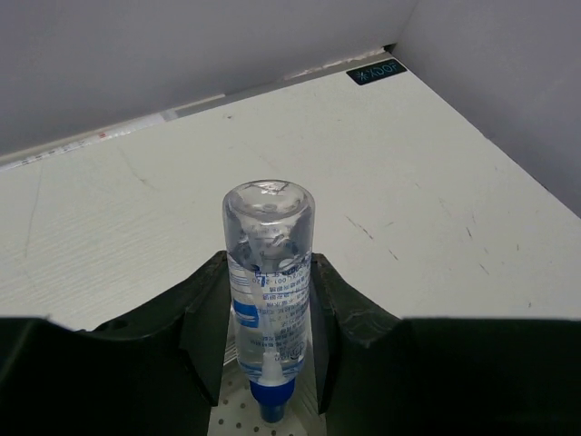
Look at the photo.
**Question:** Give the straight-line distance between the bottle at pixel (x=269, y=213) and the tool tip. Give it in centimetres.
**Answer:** 2.8 centimeters

